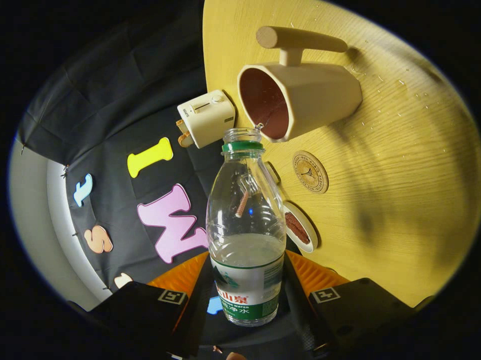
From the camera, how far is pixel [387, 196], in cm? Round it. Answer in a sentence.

In this image, the depth of pixel [387, 196] is roughly 14 cm.

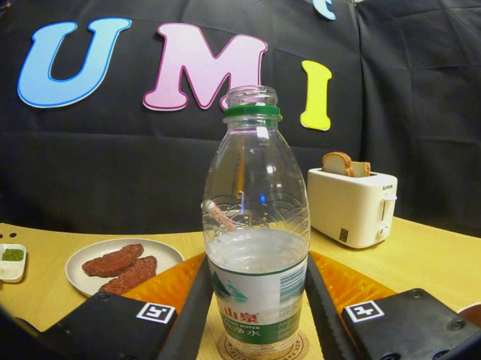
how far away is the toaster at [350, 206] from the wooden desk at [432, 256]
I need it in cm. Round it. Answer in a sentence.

The distance separating the wooden desk at [432, 256] and the toaster at [350, 206] is roughly 23 cm.

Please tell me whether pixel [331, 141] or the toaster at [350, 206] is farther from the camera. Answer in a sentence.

Of pixel [331, 141] and the toaster at [350, 206], the camera is farther from pixel [331, 141].

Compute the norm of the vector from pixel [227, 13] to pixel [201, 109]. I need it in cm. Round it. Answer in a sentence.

Going straight from pixel [227, 13] to pixel [201, 109] covers 40 cm.

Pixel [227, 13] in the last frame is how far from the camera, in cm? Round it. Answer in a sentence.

The camera's distance to pixel [227, 13] in the last frame comes out to 51 cm.

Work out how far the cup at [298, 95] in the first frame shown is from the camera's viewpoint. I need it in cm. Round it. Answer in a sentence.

The cup at [298, 95] in the first frame shown is at a depth of 9 cm.

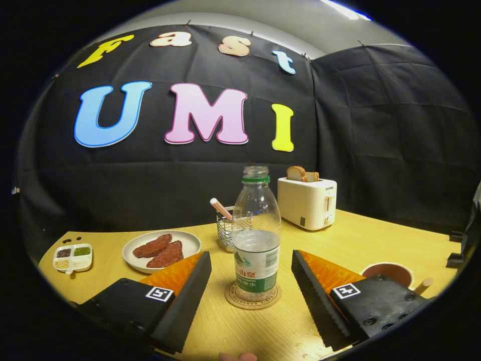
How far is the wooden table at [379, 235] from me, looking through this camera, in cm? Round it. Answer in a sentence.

The camera is separated from the wooden table at [379, 235] by 35 cm.

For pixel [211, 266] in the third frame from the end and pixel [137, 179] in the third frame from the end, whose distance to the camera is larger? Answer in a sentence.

For pixel [211, 266] in the third frame from the end versus pixel [137, 179] in the third frame from the end, the deeper object is pixel [137, 179] in the third frame from the end.

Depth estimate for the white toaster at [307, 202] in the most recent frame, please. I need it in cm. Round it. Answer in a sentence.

The depth of the white toaster at [307, 202] in the most recent frame is 45 cm.

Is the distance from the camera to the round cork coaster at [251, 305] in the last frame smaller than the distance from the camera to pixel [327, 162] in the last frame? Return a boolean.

True

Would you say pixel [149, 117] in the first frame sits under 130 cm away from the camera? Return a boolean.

True

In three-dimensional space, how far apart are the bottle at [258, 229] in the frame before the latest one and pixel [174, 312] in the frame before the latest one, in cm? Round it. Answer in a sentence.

distance from the bottle at [258, 229] in the frame before the latest one to pixel [174, 312] in the frame before the latest one is roughly 6 cm

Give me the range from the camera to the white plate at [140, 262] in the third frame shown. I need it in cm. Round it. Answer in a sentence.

The white plate at [140, 262] in the third frame shown has a depth from the camera of 27 cm.

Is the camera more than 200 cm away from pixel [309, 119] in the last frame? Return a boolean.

False

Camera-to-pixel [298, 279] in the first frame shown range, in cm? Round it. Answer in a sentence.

From the lens, pixel [298, 279] in the first frame shown is about 8 cm away.

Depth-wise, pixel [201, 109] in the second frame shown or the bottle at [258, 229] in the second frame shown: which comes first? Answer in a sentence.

Comparing pixel [201, 109] in the second frame shown with the bottle at [258, 229] in the second frame shown, the nearer to the camera is the bottle at [258, 229] in the second frame shown.

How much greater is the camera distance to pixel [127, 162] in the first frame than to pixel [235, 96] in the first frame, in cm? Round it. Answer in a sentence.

Depth-wise, pixel [127, 162] in the first frame exceeds pixel [235, 96] in the first frame by 40 cm.

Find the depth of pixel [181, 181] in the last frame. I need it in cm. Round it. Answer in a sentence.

The range from the camera to pixel [181, 181] in the last frame is 56 cm.

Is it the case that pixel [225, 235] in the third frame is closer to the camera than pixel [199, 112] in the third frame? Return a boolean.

True

